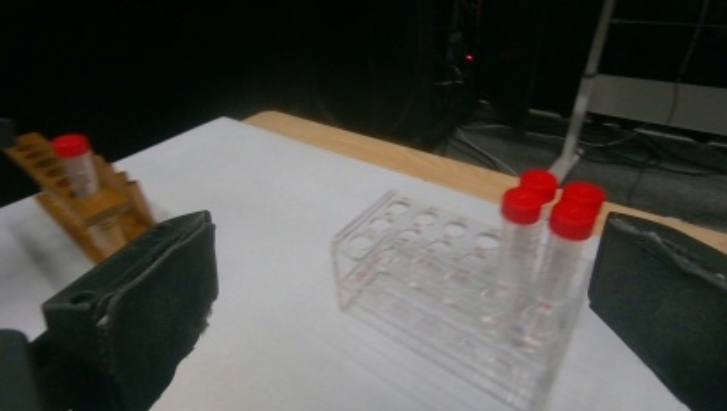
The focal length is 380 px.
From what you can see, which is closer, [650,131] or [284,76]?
[284,76]

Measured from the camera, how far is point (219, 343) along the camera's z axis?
289 millimetres

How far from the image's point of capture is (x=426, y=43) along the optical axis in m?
1.45

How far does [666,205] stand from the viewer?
54.41 inches

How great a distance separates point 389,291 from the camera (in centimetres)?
31.5

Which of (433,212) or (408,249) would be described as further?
(433,212)

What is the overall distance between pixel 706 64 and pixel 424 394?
1882mm

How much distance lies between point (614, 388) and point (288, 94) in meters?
1.62

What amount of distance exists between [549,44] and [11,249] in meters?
2.12

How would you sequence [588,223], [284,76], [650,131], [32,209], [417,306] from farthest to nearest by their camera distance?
1. [650,131]
2. [284,76]
3. [32,209]
4. [417,306]
5. [588,223]

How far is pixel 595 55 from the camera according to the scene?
1.37 m

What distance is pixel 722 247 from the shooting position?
36.8 centimetres

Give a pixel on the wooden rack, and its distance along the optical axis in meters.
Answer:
(87, 205), 0.297 meters

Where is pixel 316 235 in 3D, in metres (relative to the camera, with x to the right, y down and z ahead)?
(-0.047, 0.030, 0.387)

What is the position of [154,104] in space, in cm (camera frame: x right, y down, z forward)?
(-63.5, -30.6, 115.6)

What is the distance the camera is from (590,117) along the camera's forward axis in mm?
1931

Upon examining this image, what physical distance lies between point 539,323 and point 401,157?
37.2 centimetres

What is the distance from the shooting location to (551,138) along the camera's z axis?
1872mm
